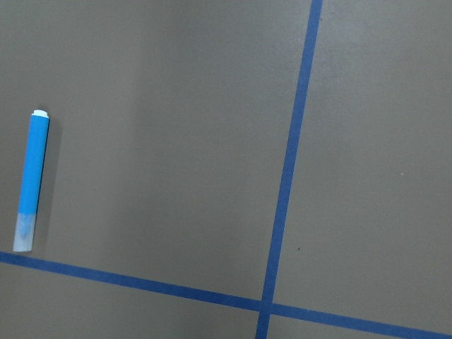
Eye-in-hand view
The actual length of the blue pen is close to 0.13 meters.
